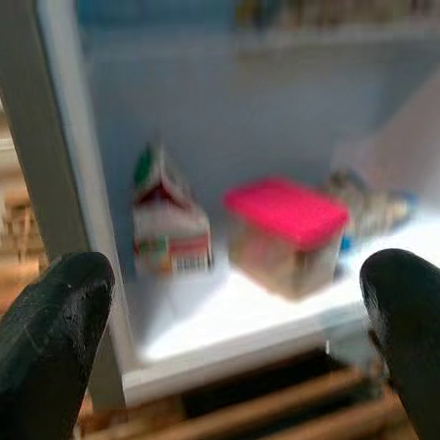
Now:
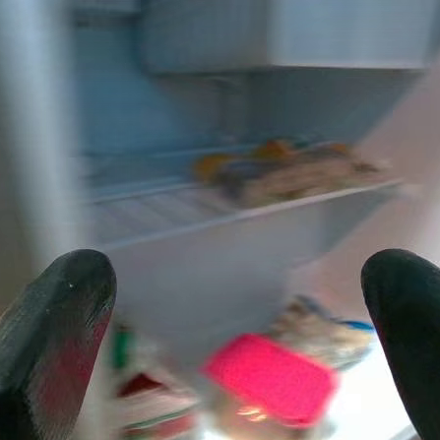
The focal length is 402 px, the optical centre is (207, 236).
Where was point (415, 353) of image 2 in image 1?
on the gripper
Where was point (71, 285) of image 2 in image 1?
on the gripper
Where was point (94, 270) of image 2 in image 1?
on the gripper
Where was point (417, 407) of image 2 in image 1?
on the gripper
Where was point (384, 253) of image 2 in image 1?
on the gripper
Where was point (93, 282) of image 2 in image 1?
on the gripper
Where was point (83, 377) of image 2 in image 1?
on the gripper
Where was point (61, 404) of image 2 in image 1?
on the gripper
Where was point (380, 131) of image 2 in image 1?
out of view
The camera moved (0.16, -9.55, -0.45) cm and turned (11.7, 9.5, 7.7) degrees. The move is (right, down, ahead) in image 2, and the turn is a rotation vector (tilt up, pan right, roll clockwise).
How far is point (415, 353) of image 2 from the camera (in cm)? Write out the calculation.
Match in image 1: it moves with the camera, so can't triangulate
Depth by eye: about 7.7 cm
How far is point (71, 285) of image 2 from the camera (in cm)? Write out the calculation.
Match in image 1: it moves with the camera, so can't triangulate
Depth by eye: about 7.8 cm
